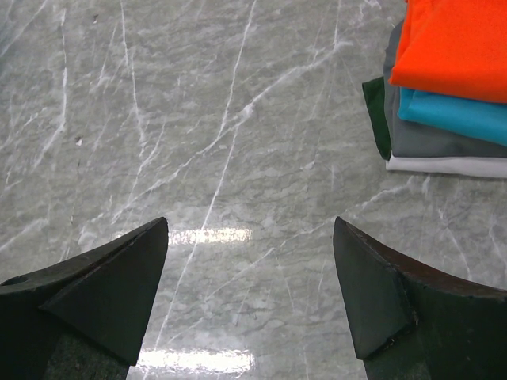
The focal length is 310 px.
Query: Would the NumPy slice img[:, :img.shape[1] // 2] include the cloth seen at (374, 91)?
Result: no
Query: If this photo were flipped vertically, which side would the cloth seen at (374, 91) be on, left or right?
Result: right
